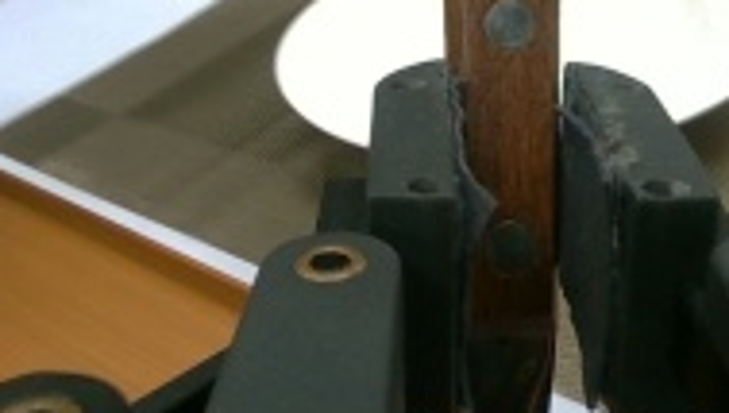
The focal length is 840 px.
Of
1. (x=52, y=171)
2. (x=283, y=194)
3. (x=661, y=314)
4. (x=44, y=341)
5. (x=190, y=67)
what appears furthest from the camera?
(x=190, y=67)

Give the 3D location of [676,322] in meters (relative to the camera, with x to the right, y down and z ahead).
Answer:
(0.030, 0.011, 0.078)

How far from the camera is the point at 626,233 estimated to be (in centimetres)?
7.5

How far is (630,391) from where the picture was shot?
81 millimetres

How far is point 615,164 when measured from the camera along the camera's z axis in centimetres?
8.0

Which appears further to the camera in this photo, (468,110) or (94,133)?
(94,133)

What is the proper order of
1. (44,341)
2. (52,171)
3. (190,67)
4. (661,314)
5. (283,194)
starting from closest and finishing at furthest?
(661,314) → (44,341) → (283,194) → (52,171) → (190,67)

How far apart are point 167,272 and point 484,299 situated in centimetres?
22.3

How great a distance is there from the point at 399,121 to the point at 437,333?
0.02m

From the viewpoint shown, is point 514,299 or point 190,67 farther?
point 190,67

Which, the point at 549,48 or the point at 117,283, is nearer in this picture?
the point at 549,48

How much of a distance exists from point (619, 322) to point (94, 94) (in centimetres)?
41.8

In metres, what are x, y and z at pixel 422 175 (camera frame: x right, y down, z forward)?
(0.006, -0.003, 0.079)

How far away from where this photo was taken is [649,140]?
8.3cm

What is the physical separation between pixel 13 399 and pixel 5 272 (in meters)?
0.29

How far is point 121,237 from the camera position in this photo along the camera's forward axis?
0.32 meters

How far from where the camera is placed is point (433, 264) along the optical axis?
78 millimetres

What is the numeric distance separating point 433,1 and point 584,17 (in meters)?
0.07

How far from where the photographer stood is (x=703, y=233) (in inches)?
2.93

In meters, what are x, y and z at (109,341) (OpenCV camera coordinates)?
(-0.082, 0.043, 0.285)

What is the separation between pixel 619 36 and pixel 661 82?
0.188 feet

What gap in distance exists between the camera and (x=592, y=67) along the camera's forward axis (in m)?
0.10

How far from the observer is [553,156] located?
94mm
